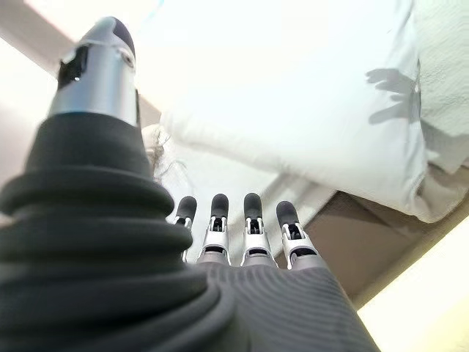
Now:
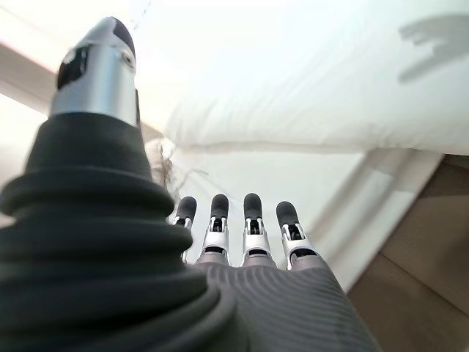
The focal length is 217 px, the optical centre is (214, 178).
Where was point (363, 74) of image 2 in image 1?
[285, 120]
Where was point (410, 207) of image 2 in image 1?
[310, 218]
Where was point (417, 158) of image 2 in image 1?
[317, 184]
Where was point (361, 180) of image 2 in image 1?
[275, 193]
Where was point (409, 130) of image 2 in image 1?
[299, 166]
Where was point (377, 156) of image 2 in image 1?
[287, 178]
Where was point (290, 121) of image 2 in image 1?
[240, 141]
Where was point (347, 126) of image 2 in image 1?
[269, 154]
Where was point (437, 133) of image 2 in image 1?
[313, 171]
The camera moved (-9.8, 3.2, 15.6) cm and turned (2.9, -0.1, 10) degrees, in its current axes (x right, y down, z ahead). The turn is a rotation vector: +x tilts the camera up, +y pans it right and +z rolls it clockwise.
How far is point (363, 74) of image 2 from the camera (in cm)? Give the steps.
Match in image 1: (285, 120)
Lens distortion: small
With the camera's turn undone = (285, 120) rotated by (-2.9, 0.1, -10) degrees = (274, 120)
Shift in x = 274 − 363 = -89 px
Pixels from centre = 274 − 214 = 60 px
Depth = (focal length × move right − pixels from centre × move ahead) / shift = (217 × (-9.8) − 60 × 15.6) / (-89) = (-2126.6 − 936) / (-89) = -3062.6 / (-89) = 34.4 cm
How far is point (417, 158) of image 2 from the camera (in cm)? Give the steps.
Match in image 1: (317, 184)
Lens distortion: small
With the camera's turn undone = (317, 184) rotated by (-2.9, 0.1, -10) degrees = (318, 177)
Shift in x = 318 − 417 = -99 px
Pixels from centre = 318 − 214 = 104 px
Depth = (focal length × move right − pixels from centre × move ahead) / shift = (217 × (-9.8) − 104 × 15.6) / (-99) = (-2126.6 − 1622.4) / (-99) = -3749 / (-99) = 37.9 cm
